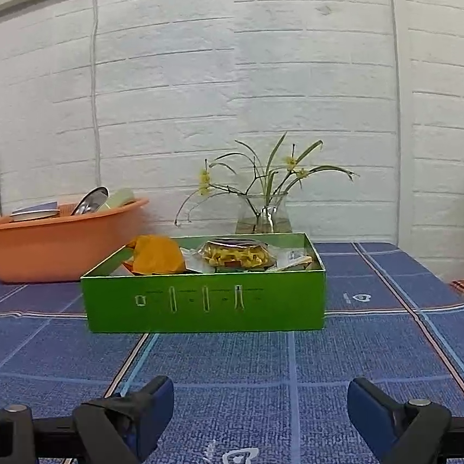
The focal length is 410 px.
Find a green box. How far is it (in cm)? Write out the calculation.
Pixel: (234, 301)
Endpoints: (81, 290), (325, 280)
Span in pixels = √((325 − 81)² + (290 − 280)²) = 244 px
Physical span ≈ 27.6 cm
Depth = focal length × physical span ÷ span in pixels = 410 × 27.6 ÷ 244 = 46.4 cm
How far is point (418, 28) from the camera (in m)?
0.71
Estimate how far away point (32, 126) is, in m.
0.80
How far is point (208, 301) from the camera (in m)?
0.44
